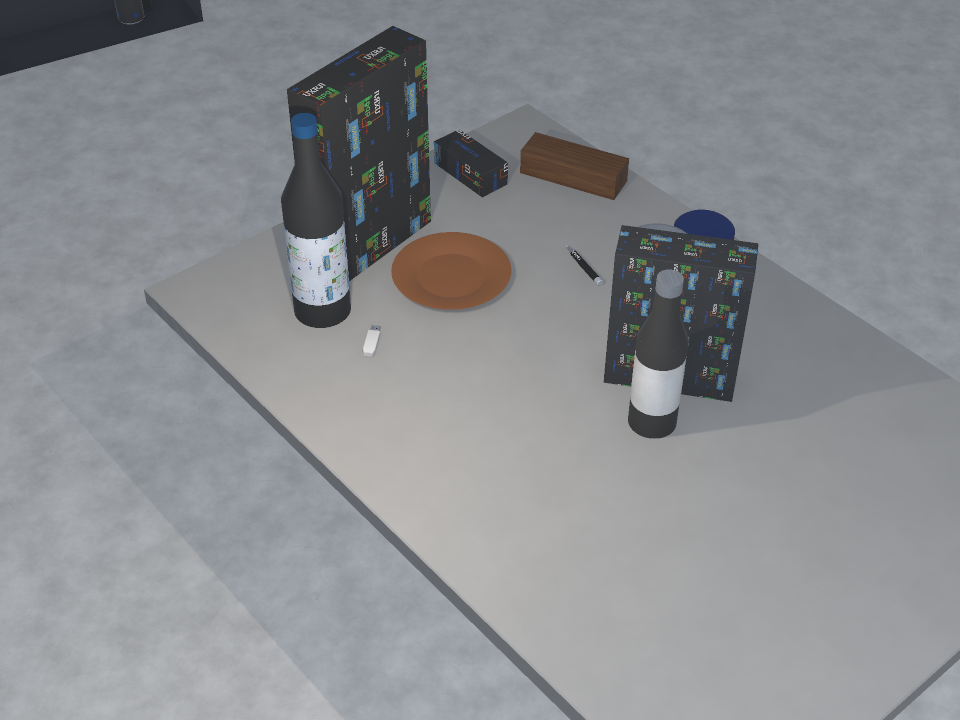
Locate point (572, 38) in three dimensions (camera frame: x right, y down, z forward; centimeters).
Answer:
(23.2, -80.5, 352.9)

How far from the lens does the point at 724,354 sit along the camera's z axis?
5.605 ft

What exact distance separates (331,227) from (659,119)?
168.1 centimetres

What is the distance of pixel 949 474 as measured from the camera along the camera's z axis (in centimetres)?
167.5

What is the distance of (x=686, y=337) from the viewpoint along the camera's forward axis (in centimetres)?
163.1

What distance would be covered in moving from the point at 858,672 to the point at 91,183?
2.161 meters

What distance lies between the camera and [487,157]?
6.770ft

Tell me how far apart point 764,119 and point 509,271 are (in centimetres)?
155.3

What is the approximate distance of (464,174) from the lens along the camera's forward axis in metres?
2.069

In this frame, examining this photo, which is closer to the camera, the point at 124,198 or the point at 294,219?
the point at 294,219

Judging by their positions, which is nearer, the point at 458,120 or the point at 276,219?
the point at 276,219

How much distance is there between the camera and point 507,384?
1782mm

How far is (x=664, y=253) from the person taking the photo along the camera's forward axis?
163.9cm

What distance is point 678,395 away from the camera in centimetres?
168.1

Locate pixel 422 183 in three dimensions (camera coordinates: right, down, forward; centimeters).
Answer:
(-8.0, -24.5, 195.8)

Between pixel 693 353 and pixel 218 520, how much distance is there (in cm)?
102.3

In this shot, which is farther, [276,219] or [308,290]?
[276,219]
